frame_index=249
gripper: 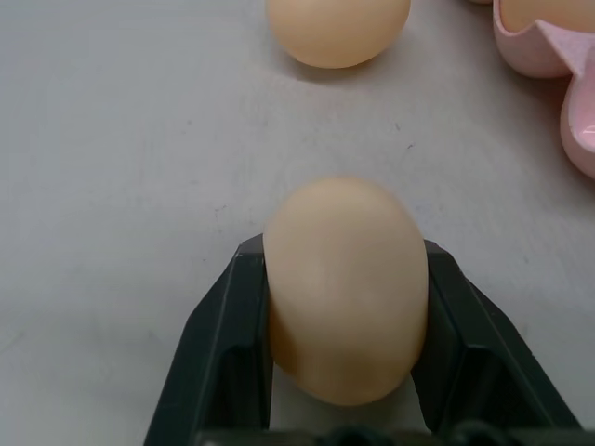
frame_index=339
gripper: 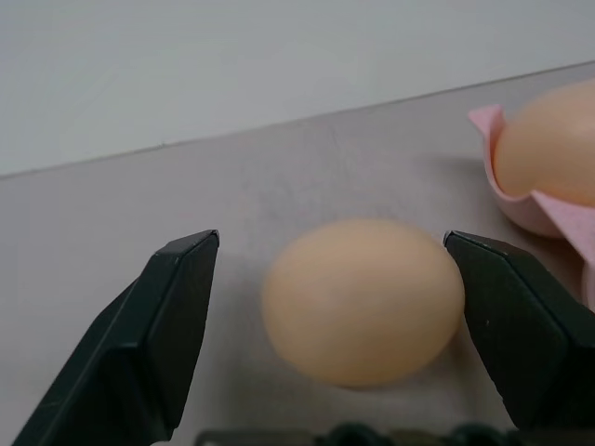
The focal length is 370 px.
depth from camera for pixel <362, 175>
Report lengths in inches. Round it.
5 inches

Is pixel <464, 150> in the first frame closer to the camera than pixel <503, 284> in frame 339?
no

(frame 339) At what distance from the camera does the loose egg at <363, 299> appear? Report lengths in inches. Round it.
3 inches

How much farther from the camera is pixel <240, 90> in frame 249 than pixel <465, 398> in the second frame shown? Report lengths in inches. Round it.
2 inches

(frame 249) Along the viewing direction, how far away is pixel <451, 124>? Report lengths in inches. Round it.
5 inches

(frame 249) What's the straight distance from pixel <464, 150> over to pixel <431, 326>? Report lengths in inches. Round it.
3 inches

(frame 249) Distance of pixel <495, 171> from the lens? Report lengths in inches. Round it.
5 inches

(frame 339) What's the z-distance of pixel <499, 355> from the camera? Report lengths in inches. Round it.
3 inches

